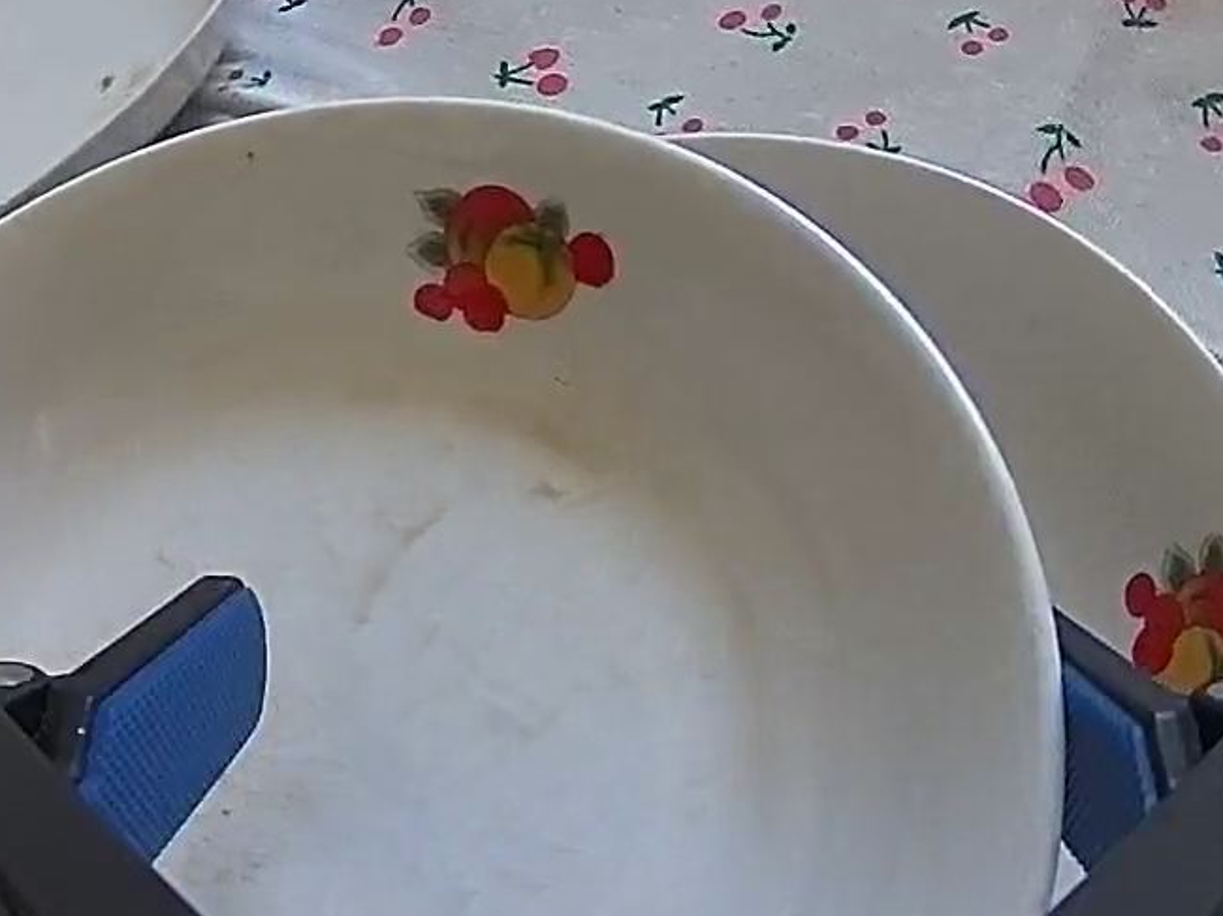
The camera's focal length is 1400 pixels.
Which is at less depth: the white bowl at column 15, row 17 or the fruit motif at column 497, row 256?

The fruit motif.

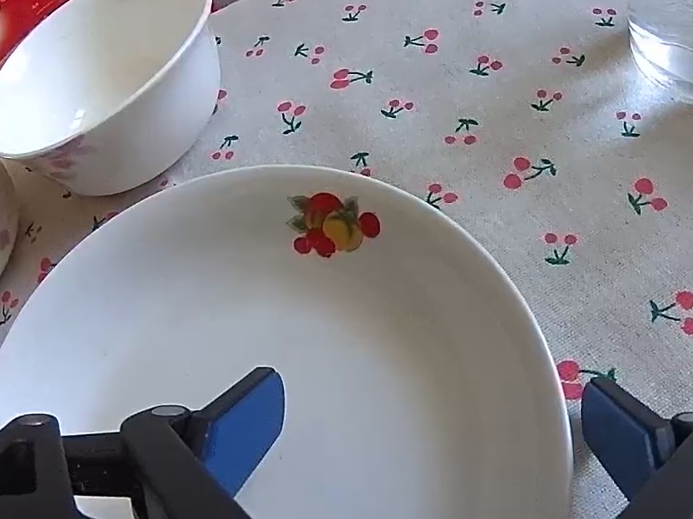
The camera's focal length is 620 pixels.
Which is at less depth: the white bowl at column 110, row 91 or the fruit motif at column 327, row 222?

The fruit motif.

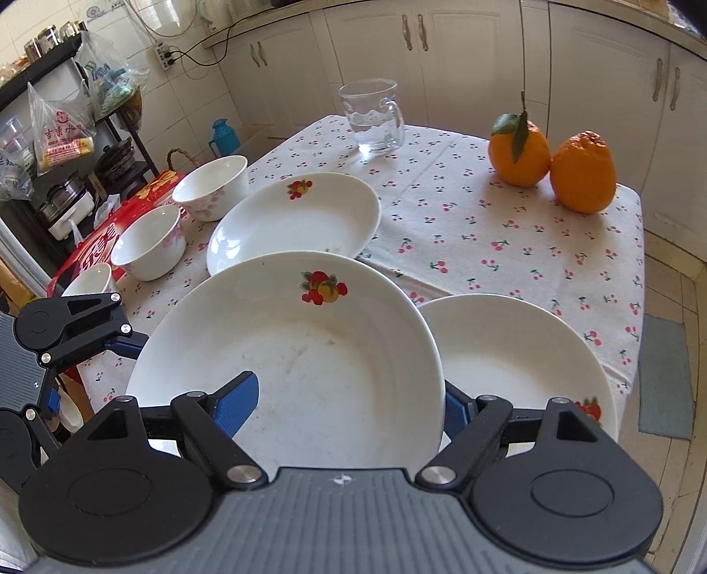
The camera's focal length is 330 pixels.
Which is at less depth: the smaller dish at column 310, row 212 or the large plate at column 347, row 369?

The large plate.

